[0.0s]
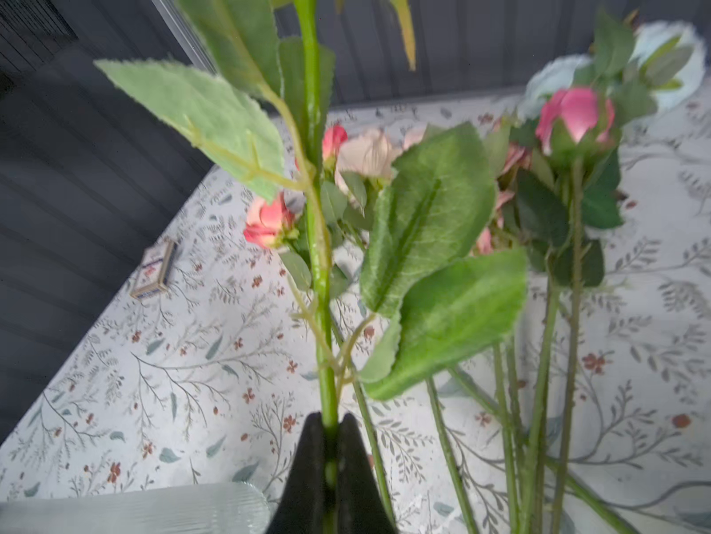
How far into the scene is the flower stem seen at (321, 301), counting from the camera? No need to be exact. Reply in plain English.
Relative to the camera, the flower stem seen at (321, 301) sits at a depth of 8 cm.

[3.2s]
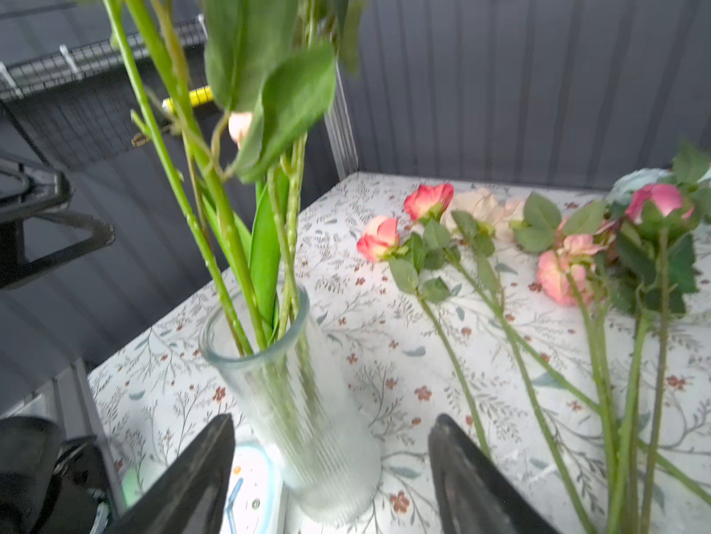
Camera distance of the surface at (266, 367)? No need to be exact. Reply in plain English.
In this image, the depth of the surface at (266, 367) is roughly 15 cm.

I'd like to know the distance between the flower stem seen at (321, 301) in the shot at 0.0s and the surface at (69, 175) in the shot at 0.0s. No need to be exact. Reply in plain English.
The distance separating the flower stem seen at (321, 301) in the shot at 0.0s and the surface at (69, 175) in the shot at 0.0s is roughly 61 cm.

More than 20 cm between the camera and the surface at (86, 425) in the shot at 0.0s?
yes

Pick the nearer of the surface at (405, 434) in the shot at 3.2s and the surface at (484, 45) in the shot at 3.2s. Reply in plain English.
In the depth comparison of the surface at (405, 434) in the shot at 3.2s and the surface at (484, 45) in the shot at 3.2s, the closer one is the surface at (405, 434) in the shot at 3.2s.

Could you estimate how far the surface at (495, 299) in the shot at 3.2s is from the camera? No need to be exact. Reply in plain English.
The estimated depth of the surface at (495, 299) in the shot at 3.2s from the camera is 39 cm.

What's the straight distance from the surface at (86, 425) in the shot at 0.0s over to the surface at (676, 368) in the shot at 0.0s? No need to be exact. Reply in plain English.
distance from the surface at (86, 425) in the shot at 0.0s to the surface at (676, 368) in the shot at 0.0s is roughly 59 cm

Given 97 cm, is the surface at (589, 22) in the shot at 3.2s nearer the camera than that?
yes

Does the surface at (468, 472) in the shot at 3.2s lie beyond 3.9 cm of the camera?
yes

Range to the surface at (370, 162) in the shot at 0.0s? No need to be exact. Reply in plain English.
The surface at (370, 162) in the shot at 0.0s has a depth from the camera of 34 cm.

